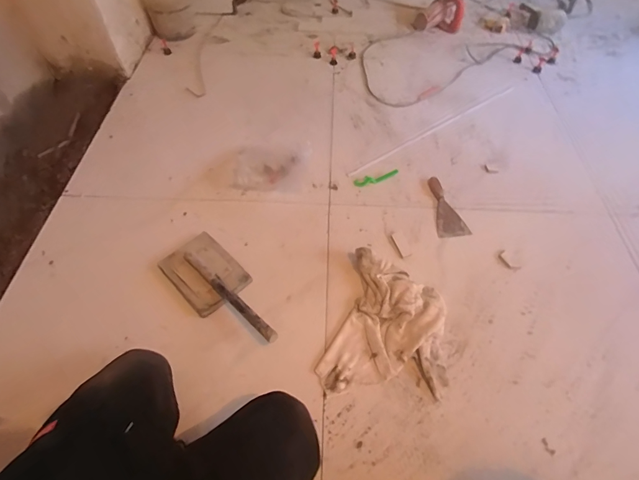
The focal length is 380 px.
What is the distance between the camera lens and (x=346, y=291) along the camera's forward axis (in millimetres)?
913

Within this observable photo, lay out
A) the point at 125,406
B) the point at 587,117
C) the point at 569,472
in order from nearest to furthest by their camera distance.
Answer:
the point at 125,406
the point at 569,472
the point at 587,117

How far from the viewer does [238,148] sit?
3.846 feet

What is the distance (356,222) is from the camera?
1.034m

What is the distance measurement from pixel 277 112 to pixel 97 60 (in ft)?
2.301

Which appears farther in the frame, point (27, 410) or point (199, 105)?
point (199, 105)

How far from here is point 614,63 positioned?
1426mm

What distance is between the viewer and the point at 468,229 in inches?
39.84

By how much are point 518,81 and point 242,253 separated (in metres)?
1.183

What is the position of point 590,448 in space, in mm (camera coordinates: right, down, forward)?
(515, 396, 717)

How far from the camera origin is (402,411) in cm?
75.7

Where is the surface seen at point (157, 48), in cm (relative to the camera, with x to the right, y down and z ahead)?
(-64.5, -75.8, 149.9)

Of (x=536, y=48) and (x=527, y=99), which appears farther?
(x=536, y=48)

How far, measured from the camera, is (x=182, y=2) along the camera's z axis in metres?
1.458

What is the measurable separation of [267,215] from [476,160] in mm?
659

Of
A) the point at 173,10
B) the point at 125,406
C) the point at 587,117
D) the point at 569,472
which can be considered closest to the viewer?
the point at 125,406

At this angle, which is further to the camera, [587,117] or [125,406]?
[587,117]

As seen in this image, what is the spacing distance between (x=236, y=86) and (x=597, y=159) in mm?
1198

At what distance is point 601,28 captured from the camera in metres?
1.535

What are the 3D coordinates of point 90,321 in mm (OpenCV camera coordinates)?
(-524, 186, 845)

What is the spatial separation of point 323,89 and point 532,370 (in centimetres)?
108.0

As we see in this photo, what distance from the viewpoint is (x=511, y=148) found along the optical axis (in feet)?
3.897

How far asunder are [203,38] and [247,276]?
1130 millimetres
